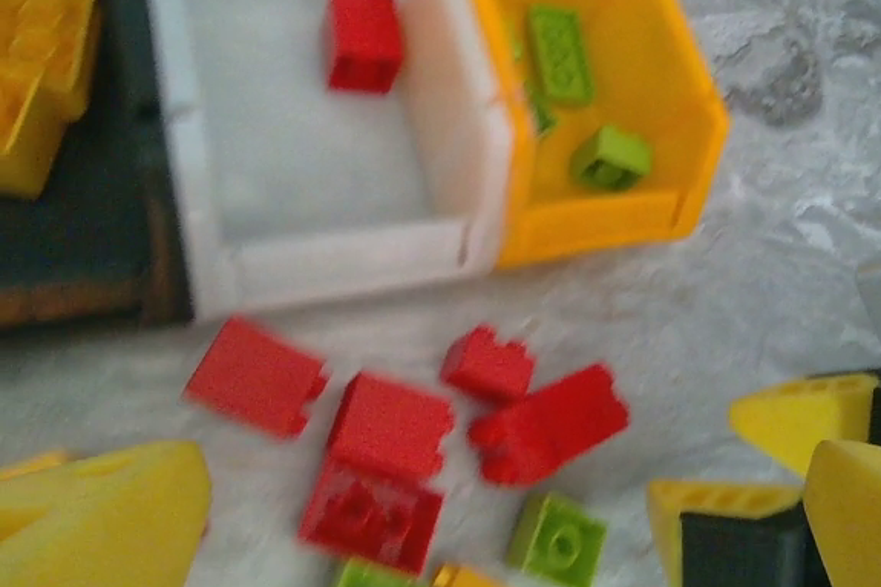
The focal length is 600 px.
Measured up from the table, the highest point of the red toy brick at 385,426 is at 3.1 centimetres.
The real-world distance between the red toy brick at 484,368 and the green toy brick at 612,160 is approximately 13.2 centimetres.
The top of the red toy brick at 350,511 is 2.3 centimetres above the table.
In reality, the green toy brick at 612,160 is 3.7 centimetres wide.
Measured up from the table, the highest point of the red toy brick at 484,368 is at 3.1 centimetres.
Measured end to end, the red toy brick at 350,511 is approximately 4.8 centimetres.
